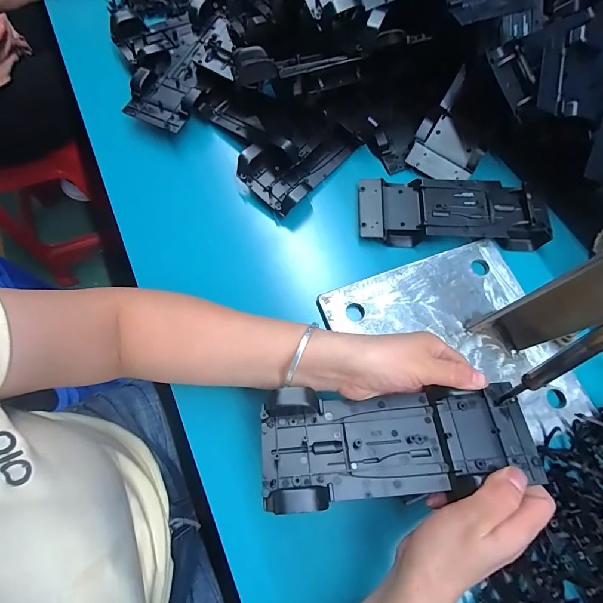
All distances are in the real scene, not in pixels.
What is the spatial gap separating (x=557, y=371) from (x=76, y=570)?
0.990 feet

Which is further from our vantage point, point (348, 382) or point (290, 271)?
point (290, 271)

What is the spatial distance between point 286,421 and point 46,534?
0.492ft

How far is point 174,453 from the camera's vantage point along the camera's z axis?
18.71 inches

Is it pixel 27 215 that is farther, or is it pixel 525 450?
pixel 27 215

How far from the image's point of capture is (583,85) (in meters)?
0.318

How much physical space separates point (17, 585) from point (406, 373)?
0.237 m

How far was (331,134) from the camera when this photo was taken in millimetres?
399

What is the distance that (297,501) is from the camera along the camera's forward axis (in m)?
0.218

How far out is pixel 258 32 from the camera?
1.212 ft

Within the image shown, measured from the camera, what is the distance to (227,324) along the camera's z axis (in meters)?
0.281

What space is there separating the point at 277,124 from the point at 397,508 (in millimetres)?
403

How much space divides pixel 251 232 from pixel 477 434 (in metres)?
0.291

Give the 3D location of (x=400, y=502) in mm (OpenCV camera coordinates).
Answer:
(84, 170, 302)

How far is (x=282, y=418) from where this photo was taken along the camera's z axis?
267 mm

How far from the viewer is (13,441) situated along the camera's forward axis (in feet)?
0.665

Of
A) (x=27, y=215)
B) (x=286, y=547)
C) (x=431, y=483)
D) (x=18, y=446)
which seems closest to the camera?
(x=18, y=446)

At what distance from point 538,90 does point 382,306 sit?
23.0 cm

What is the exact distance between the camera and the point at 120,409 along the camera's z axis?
1.577ft

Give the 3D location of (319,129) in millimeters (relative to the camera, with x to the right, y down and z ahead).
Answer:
(20, -190, 395)

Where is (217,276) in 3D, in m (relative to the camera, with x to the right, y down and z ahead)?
(-0.101, -0.030, 0.424)

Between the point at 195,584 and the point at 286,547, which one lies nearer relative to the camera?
the point at 286,547

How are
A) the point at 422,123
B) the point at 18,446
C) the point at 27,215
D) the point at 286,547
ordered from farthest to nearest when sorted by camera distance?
the point at 27,215 > the point at 422,123 > the point at 286,547 > the point at 18,446
